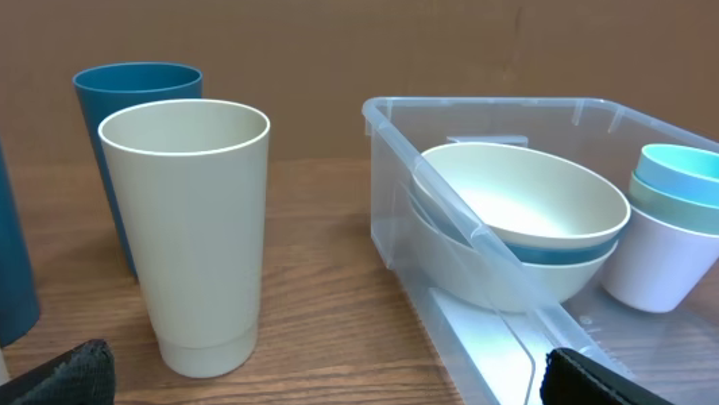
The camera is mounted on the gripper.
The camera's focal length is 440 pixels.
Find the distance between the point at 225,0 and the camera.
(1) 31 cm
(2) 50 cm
2

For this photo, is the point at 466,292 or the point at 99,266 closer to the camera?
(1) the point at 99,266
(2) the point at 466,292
2

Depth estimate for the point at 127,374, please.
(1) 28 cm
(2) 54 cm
1

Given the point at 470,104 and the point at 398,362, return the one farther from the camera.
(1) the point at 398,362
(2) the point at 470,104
2

